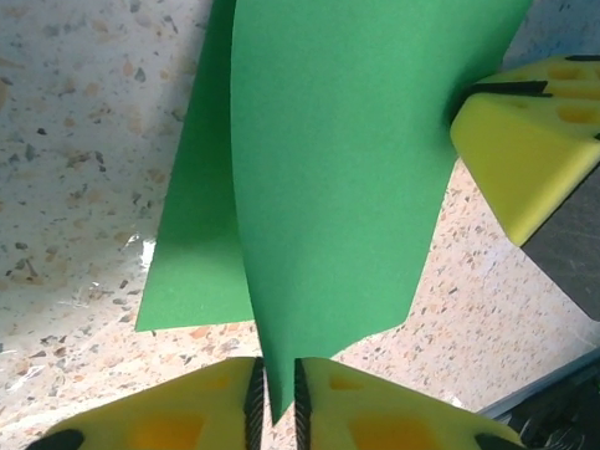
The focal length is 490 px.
Relative to the camera, point (336,230) sits at a depth of 13 cm.
Seen from the camera, point (26,372) lies at a depth of 10 cm.
Looking through the camera, point (481,235) is about 20 cm away.
Depth-wise, point (447,62) exceeds point (13,173) by 5 cm.
Seen from the camera, point (409,117) lies at a depth of 13 cm.
As the crow flies, point (26,372) to point (231,271) is 5 cm.
